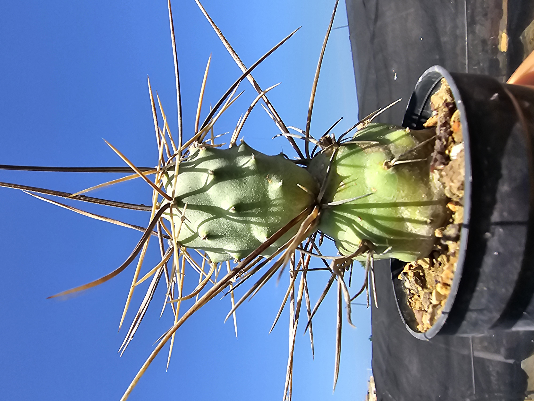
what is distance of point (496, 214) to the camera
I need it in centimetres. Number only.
10.4
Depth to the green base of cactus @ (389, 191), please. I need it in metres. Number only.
0.117
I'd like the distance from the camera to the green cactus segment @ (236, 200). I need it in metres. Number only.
0.112
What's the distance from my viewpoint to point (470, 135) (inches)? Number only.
4.1
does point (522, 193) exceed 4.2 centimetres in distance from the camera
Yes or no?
Yes
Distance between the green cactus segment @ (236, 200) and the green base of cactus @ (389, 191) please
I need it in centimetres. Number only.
3.8
